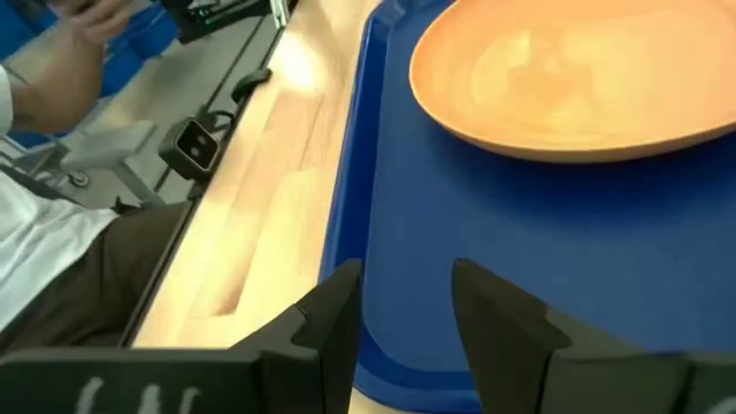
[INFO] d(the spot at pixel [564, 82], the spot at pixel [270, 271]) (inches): 9.4
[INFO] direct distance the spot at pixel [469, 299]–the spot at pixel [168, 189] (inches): 80.7
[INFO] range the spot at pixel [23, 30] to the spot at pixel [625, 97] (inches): 117.1
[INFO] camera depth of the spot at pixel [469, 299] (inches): 3.5
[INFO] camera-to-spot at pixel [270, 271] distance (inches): 10.4
